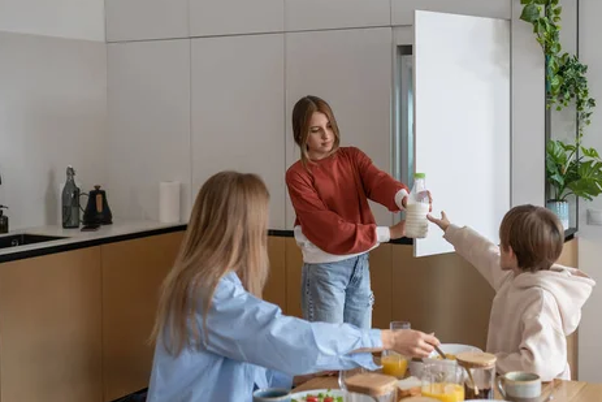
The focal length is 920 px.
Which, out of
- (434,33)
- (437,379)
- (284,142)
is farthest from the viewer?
(284,142)

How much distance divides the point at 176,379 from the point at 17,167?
106 inches

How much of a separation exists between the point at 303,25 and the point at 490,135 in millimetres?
1079

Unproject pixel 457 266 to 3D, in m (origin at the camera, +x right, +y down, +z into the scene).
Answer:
(0.70, 0.29, 4.13)

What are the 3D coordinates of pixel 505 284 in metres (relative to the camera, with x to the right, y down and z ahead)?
(0.57, 0.23, 2.55)

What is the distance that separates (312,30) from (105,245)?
1.39 metres

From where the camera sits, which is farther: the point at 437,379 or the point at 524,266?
the point at 524,266

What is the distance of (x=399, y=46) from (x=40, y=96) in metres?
1.79

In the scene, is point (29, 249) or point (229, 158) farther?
point (229, 158)

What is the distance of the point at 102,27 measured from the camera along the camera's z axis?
16.4 ft

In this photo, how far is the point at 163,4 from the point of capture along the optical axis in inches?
191

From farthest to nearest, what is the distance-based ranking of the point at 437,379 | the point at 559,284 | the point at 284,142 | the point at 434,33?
the point at 284,142
the point at 434,33
the point at 559,284
the point at 437,379

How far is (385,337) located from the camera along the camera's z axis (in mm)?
2084

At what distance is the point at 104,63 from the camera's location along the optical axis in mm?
5023

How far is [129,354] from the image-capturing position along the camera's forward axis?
434 centimetres

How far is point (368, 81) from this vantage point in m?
4.26

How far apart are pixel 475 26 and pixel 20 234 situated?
7.55 ft

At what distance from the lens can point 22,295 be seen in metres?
3.72

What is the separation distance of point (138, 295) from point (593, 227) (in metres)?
2.13

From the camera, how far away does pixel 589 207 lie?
4151 mm

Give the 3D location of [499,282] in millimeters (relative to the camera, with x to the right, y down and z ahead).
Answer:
(584, 240, 2697)

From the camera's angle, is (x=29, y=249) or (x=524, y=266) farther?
(x=29, y=249)

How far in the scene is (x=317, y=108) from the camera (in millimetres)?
3506
